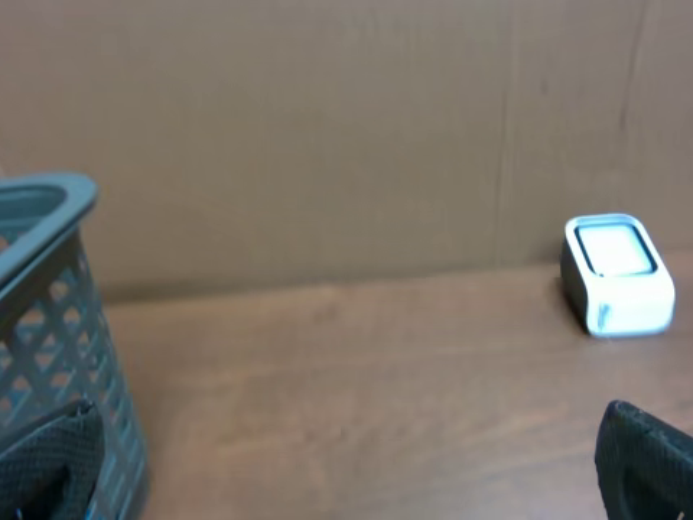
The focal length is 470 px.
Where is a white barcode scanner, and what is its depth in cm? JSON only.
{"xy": [618, 283], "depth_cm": 50.0}
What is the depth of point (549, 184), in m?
0.60
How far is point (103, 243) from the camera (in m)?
0.67
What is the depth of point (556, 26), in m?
0.50
